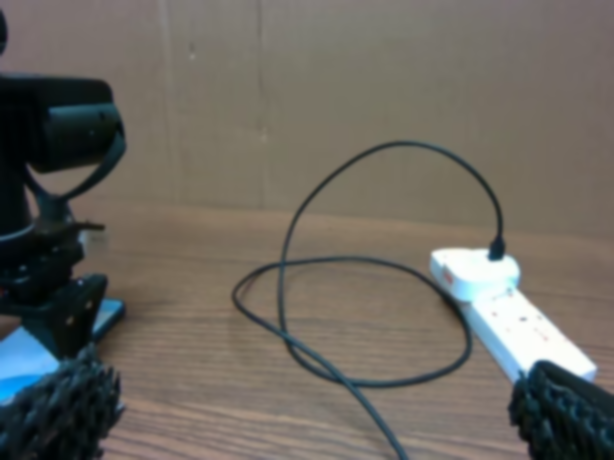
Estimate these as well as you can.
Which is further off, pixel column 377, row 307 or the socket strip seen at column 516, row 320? pixel column 377, row 307
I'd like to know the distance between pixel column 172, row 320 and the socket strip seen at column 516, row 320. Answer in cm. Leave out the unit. 32.0
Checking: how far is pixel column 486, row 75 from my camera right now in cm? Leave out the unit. 51.6
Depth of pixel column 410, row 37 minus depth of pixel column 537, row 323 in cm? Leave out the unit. 15.7
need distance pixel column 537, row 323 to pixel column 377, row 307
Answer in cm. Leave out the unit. 14.7
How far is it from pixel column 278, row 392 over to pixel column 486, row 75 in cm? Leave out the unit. 45.4
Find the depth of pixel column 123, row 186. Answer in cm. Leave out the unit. 68.2
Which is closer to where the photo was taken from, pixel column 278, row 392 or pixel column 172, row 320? pixel column 278, row 392
